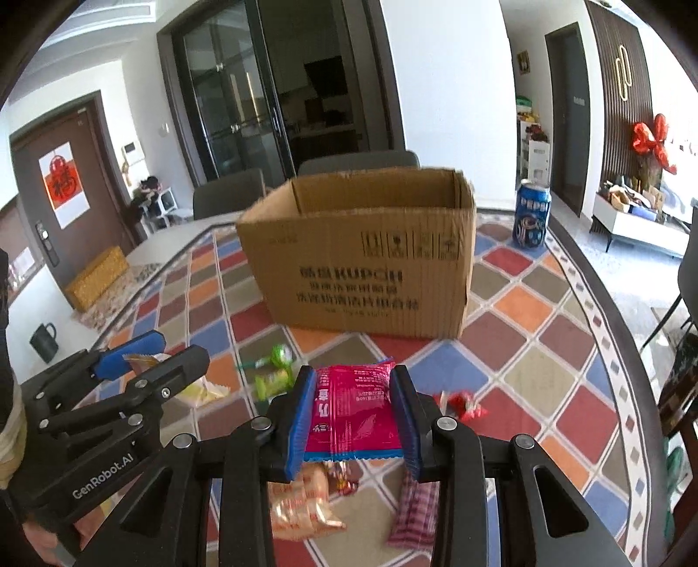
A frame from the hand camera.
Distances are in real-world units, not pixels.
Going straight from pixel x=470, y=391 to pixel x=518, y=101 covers 414 cm.
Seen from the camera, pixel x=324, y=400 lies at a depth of 11 cm.
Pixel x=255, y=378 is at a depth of 27 cm.
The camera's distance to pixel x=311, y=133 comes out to 288 cm.
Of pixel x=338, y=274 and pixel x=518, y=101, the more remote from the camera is pixel x=518, y=101.
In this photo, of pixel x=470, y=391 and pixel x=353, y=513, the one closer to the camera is pixel x=353, y=513.
